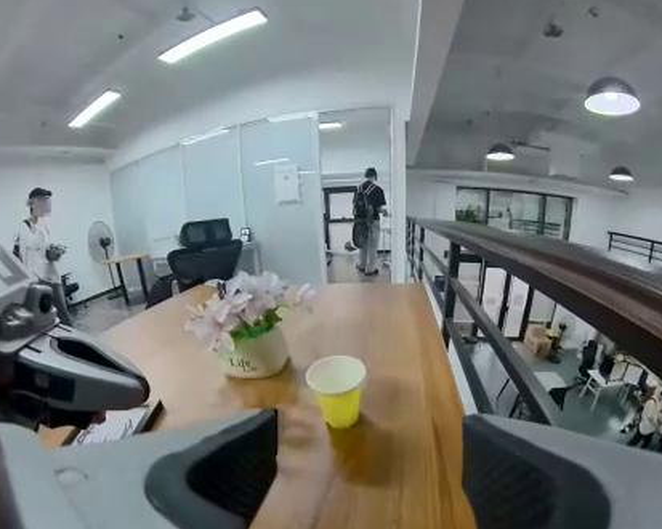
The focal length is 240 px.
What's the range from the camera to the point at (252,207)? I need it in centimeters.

337

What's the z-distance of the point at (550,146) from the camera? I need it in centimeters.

340

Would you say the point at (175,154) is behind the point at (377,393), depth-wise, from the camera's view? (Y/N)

Y

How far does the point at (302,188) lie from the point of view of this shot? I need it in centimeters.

317

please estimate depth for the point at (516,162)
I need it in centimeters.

408

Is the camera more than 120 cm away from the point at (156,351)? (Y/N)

N

